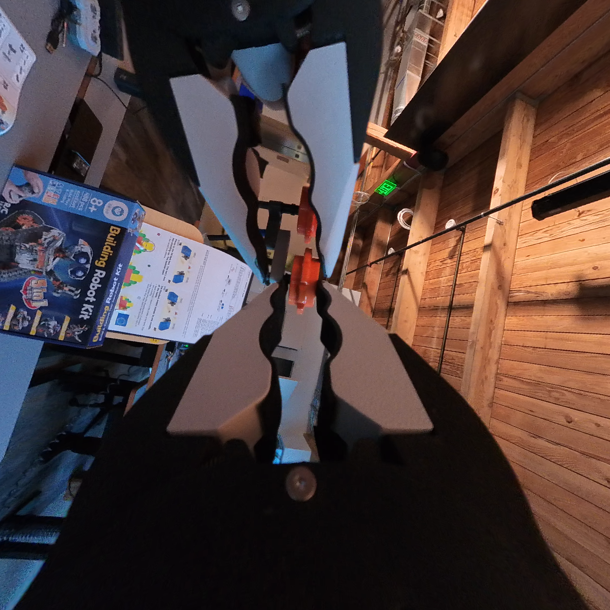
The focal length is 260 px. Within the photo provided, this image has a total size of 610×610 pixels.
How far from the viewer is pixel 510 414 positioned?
2.09 m

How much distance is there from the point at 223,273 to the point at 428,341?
3.03 meters

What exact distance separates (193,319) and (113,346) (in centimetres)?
228.9

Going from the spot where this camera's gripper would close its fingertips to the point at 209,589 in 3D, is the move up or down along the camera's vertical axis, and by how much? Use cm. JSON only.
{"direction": "down", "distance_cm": 5.6}

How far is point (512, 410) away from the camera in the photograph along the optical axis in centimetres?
208.2

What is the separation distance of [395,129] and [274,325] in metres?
3.98

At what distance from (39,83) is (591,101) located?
347.5 cm

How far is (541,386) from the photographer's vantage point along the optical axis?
193.7 centimetres

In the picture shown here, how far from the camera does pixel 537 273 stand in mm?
2159

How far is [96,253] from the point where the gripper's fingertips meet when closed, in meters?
0.57

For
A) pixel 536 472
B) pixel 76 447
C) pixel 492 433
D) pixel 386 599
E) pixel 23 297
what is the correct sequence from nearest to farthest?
pixel 386 599 < pixel 23 297 < pixel 536 472 < pixel 76 447 < pixel 492 433

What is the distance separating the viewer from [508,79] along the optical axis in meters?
2.41

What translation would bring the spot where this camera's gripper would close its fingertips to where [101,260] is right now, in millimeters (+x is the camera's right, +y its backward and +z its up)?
(-413, -368, 77)

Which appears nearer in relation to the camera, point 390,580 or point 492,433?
point 390,580

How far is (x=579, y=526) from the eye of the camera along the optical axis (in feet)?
5.13

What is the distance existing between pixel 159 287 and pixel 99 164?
0.42m

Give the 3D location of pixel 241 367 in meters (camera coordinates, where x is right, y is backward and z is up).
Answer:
(-0.020, -0.081, -0.020)

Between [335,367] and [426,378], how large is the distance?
0.089ft

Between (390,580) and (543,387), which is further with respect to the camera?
(543,387)

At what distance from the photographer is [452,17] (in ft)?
12.93

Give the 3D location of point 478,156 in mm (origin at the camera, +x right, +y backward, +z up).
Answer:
(2129, -3143, 1824)

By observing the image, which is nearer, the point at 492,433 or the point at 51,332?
the point at 51,332

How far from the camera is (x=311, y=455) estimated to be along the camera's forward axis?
14.272 feet

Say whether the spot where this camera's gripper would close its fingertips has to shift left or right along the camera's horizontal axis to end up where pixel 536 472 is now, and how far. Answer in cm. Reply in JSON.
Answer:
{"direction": "right", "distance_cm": 165.7}

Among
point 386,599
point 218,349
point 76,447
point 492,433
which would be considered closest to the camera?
point 386,599

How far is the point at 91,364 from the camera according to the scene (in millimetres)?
2246

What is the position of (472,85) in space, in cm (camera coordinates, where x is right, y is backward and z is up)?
(164.8, -251.7, 216.1)
